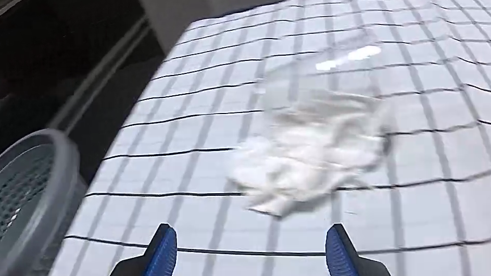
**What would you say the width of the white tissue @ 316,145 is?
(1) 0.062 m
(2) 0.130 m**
1

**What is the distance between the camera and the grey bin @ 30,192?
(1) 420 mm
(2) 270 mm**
1

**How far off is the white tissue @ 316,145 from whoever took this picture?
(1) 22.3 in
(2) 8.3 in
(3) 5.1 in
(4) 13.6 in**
2

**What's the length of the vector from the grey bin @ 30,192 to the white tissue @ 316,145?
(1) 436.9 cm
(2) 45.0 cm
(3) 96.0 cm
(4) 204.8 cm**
2

